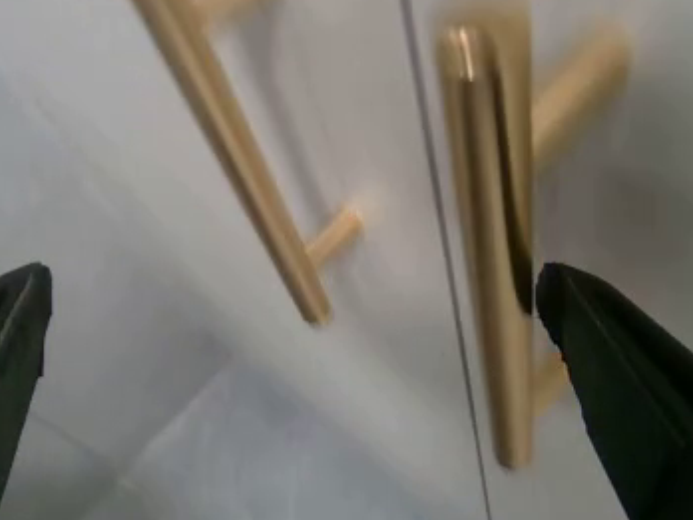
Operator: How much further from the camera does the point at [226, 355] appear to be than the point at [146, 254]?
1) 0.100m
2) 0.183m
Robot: 2) 0.183m
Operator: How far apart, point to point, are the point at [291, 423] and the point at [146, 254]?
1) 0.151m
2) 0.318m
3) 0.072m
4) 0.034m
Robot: 2) 0.318m
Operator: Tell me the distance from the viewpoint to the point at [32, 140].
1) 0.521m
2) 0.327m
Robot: 1) 0.521m
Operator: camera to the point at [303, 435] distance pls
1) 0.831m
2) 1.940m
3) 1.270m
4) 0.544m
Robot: 1) 0.831m
